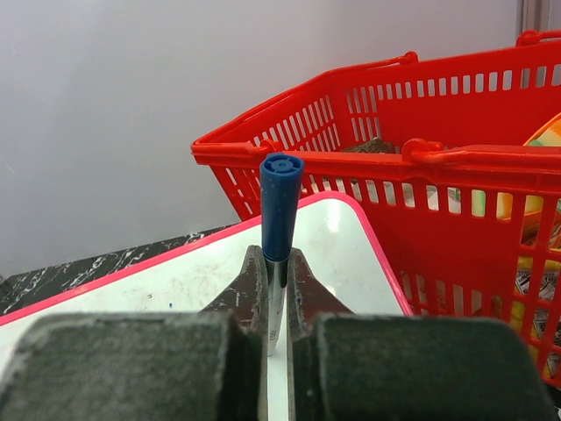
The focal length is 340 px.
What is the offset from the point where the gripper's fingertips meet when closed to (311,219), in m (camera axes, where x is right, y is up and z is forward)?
(0.021, 0.016, 0.092)

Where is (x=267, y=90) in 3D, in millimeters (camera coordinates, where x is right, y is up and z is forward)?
(-28, 217, 601)

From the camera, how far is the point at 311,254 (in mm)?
231

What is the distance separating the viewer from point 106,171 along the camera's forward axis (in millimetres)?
686

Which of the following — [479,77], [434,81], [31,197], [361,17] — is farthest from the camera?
[31,197]

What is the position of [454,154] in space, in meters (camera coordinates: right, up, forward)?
(0.102, 0.036, 0.204)

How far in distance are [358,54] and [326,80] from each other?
0.217 feet

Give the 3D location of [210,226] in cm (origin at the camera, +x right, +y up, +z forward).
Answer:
(-15.9, -2.7, 74.9)

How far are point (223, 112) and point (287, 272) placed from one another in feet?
1.796

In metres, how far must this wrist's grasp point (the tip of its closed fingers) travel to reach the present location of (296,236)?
0.088

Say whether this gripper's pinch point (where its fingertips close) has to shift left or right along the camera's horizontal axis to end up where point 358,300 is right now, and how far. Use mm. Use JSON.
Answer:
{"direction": "right", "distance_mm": 48}

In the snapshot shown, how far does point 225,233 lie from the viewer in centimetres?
24.3

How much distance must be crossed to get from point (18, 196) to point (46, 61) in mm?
305

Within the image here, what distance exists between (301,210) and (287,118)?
0.310 metres

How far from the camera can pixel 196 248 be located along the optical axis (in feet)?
0.785

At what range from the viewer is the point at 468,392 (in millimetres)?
30

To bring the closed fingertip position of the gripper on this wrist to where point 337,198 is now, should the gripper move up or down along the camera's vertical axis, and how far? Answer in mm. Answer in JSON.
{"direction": "up", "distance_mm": 31}

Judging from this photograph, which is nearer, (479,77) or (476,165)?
(476,165)

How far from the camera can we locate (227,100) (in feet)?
2.003

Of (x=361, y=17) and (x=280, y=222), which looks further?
(x=361, y=17)

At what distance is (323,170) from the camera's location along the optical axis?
292 millimetres

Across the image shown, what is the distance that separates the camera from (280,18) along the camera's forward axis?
1.787 feet

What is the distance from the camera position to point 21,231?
769mm

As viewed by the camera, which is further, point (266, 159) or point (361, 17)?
point (361, 17)

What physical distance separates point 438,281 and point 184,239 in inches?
22.18

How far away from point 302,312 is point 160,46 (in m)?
0.609

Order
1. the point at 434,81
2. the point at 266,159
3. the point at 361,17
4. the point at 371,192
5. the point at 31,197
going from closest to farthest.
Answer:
the point at 266,159 < the point at 371,192 < the point at 434,81 < the point at 361,17 < the point at 31,197
